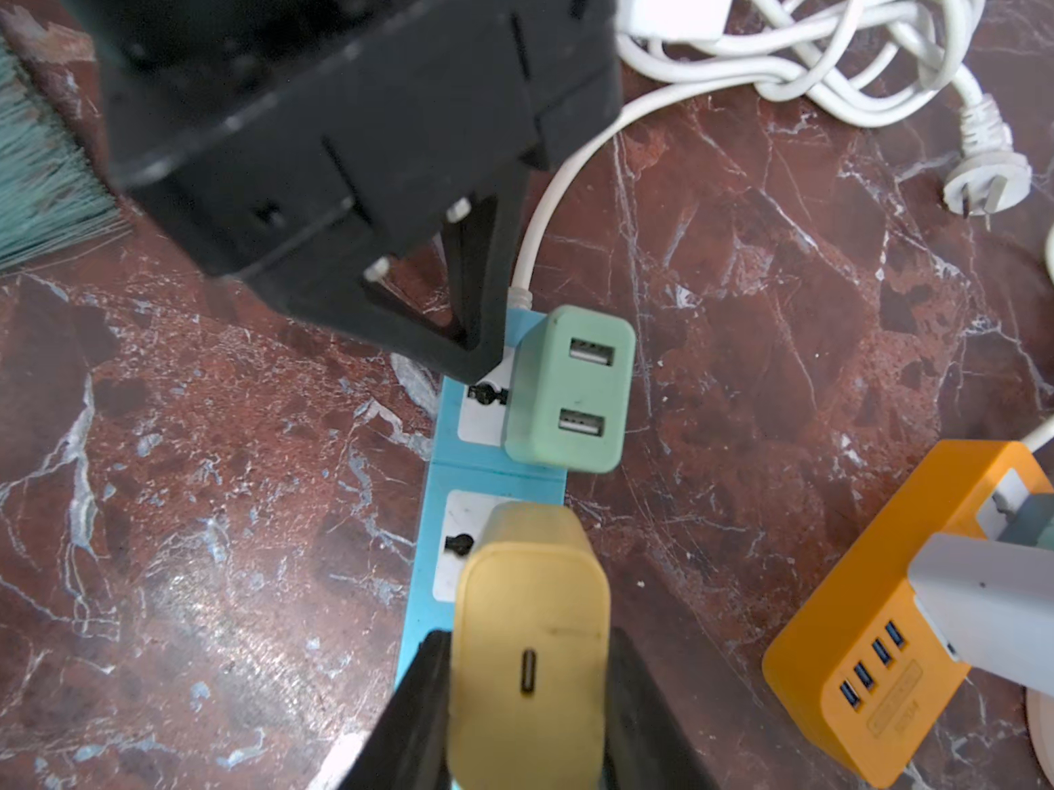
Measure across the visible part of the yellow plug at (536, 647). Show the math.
Physical size: about 2.7 cm
Edge pixels: (452, 644), (607, 650)
Size in pixels = sqrt((607 - 452)^2 + (650 - 644)^2) = 155 px
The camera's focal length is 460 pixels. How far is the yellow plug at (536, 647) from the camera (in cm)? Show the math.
Distance = focal length * physical size / size in pixels = 460 * 2.7 / 155 = 8.0 cm
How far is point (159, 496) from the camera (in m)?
0.162
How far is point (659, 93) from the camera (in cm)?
21.5
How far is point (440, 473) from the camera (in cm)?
15.5
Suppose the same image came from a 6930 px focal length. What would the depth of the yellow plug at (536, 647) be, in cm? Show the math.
Distance = focal length * physical size / size in pixels = 6930 * 2.7 / 155 = 120.7 cm
